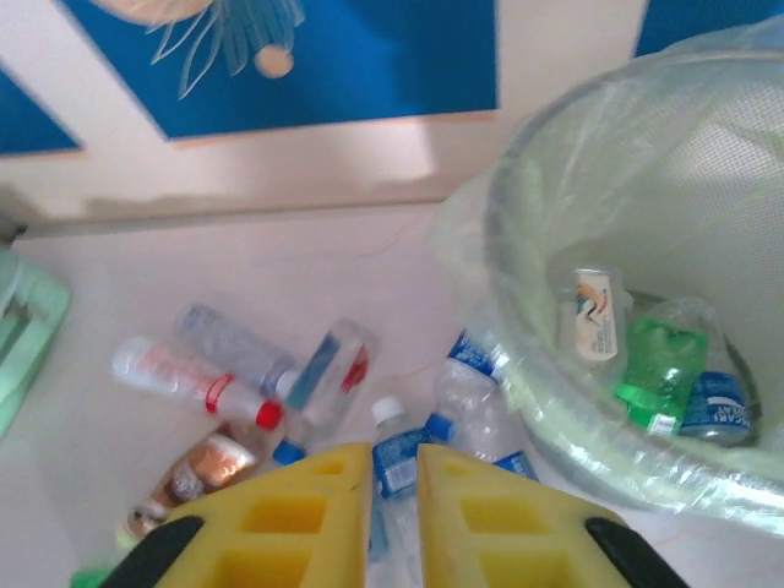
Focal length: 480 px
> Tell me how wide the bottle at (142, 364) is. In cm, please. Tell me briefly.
Around 4.4 centimetres across.
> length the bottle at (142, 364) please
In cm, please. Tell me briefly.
Estimated 20.3 centimetres.
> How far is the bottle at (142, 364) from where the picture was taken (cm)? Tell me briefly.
53.4 centimetres.
